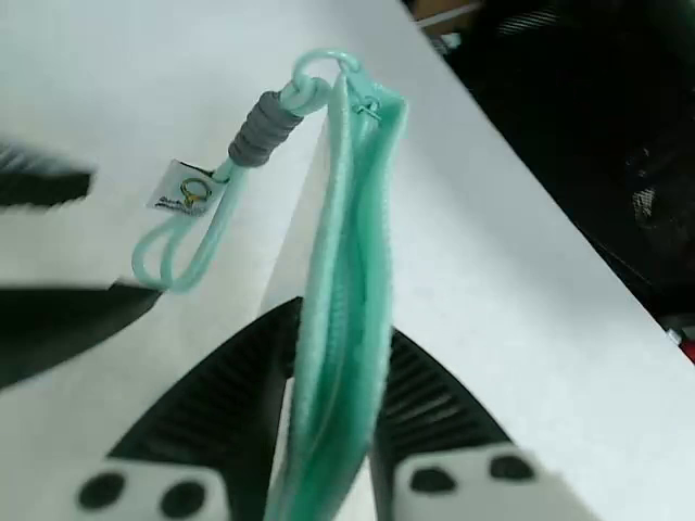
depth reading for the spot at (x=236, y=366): 4 inches
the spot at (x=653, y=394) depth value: 17 inches
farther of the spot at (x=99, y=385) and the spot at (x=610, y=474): the spot at (x=610, y=474)
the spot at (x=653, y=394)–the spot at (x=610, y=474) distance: 4 inches
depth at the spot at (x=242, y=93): 16 inches
